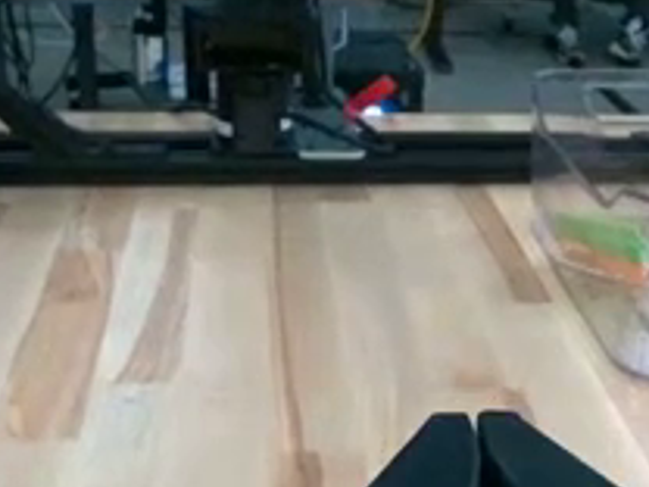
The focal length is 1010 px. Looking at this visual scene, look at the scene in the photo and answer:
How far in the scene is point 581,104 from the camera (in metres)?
0.834

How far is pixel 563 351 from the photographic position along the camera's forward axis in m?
0.557

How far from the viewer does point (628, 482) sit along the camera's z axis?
449 mm

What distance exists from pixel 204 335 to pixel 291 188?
0.235 m

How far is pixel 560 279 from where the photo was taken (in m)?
0.639

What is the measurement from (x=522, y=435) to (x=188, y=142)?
2.426ft

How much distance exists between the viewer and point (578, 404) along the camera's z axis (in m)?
0.506

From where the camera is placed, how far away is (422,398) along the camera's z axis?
0.511 metres

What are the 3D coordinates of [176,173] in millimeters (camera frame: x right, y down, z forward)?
(-108, -51, 776)

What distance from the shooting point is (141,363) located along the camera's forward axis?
0.541 meters

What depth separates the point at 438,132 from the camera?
851 millimetres

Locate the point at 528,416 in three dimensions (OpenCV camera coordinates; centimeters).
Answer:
(10.2, 8.6, 49.7)

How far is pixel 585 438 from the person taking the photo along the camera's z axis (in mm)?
480

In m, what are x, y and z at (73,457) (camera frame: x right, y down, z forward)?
(-0.112, 0.097, 0.464)

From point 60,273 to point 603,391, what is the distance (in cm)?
33.2
